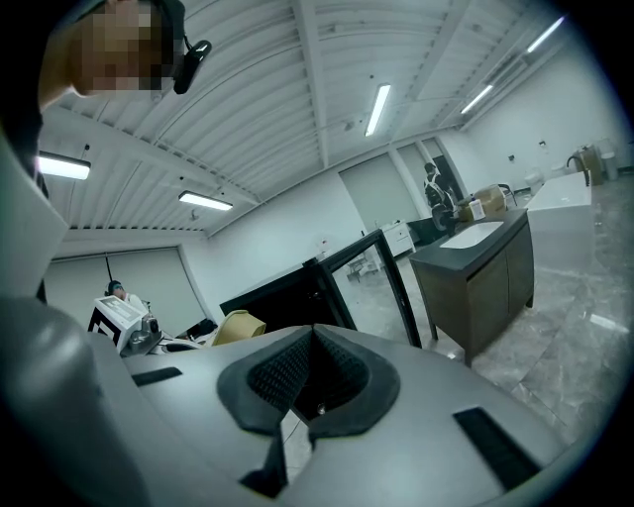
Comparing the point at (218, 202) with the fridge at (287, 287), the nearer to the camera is the fridge at (287, 287).
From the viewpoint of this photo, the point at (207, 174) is 195 centimetres away.
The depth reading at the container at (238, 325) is 20 centimetres.
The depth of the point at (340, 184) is 360 centimetres.
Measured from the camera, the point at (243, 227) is 383 centimetres away.
